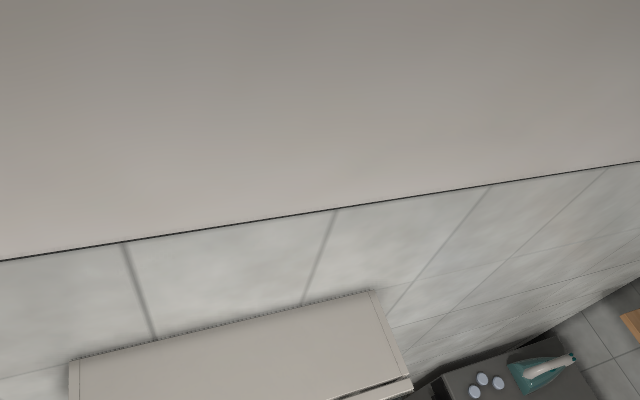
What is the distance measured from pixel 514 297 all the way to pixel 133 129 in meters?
1.020

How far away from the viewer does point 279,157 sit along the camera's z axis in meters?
0.331

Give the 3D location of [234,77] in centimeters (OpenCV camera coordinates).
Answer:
(-5.3, -7.6, 25.7)

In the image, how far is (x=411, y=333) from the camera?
992mm

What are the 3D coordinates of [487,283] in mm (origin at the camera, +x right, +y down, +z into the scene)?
(341, 170, 842)

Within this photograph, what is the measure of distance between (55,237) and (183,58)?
0.626 ft

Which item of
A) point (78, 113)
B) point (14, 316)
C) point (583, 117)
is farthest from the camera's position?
point (583, 117)

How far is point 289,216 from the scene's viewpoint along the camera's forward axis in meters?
0.403

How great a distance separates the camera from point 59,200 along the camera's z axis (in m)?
0.294

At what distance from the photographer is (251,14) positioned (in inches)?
8.98

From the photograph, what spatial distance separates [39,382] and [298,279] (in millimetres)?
359

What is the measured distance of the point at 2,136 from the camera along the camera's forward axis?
0.240 meters

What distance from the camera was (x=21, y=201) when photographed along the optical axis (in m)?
0.283

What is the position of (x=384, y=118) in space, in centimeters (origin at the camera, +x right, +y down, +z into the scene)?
(5.2, -6.6, 33.3)

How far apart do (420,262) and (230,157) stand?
0.397m

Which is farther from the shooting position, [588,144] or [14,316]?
[588,144]

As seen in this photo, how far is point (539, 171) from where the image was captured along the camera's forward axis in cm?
50.3

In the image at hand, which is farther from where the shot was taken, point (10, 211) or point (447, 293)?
point (447, 293)

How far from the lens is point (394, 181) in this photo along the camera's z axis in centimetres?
41.6

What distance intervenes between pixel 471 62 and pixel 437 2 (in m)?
0.070

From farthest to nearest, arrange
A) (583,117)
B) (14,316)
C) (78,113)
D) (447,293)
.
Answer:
(447,293) → (583,117) → (14,316) → (78,113)

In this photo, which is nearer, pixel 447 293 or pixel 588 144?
pixel 588 144

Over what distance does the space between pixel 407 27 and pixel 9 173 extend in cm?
27.1
